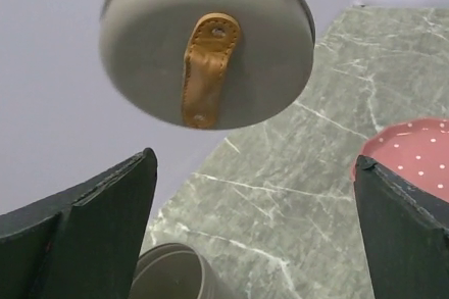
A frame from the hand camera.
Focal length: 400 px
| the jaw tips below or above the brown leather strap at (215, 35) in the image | Below. |
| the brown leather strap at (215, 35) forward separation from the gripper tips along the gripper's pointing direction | 0.051m. |
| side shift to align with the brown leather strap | Left 0.017m. |
